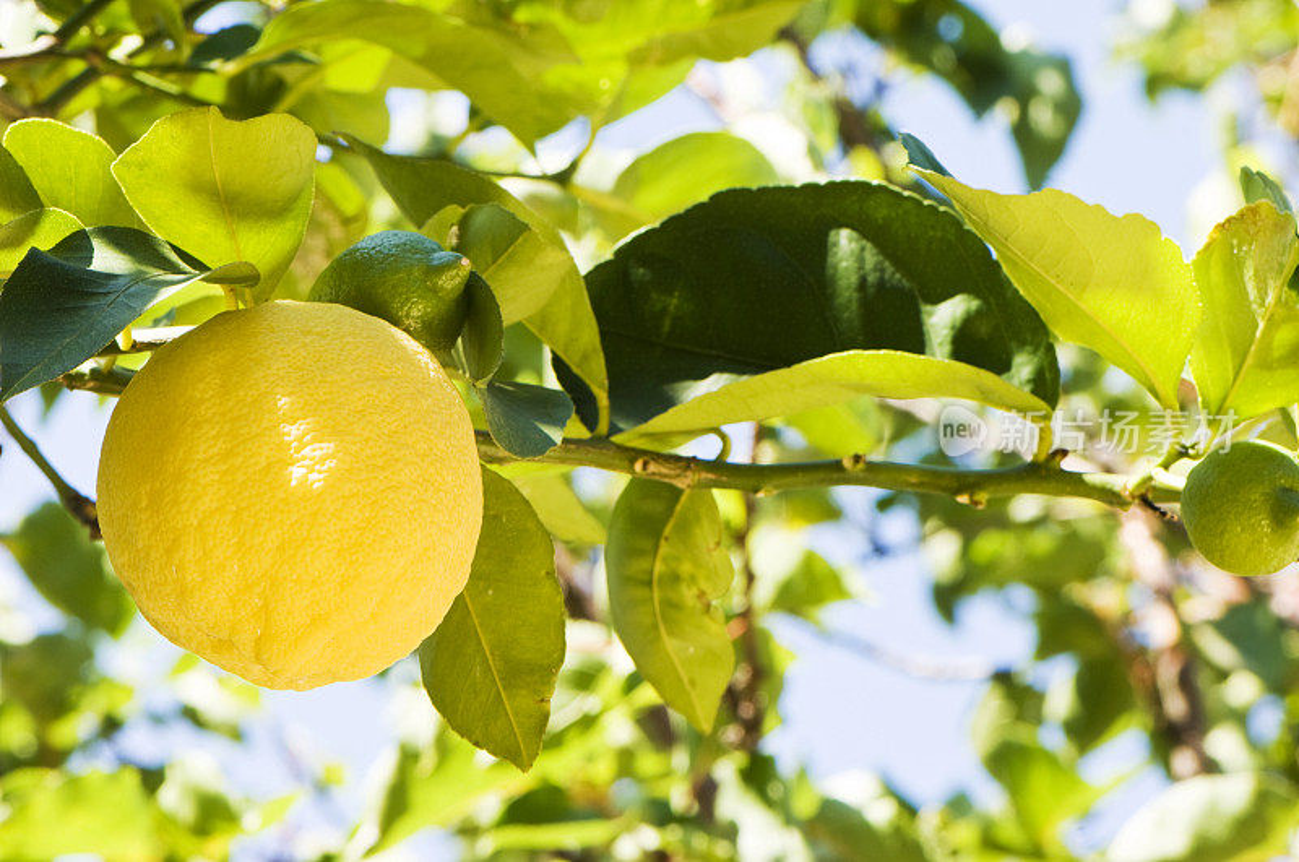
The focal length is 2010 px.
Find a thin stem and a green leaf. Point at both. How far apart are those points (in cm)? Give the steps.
Thin stem: at (789, 474), depth ≈ 42.2 cm
Green leaf: at (804, 294), depth ≈ 43.2 cm
Difference across the image ≈ 3.9 cm
Depth difference = 43.2 − 42.2 = 1.0 cm
Straight-line distance = √(difference across the image² + depth difference²) = √(3.9² + 1.0²) = 4.0 cm
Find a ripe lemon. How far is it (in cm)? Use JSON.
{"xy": [291, 494], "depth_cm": 32.8}
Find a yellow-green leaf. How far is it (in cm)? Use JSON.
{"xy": [838, 390], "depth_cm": 40.1}
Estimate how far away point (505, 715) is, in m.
0.406
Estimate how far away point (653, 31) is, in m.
0.573
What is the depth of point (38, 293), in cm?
32.8
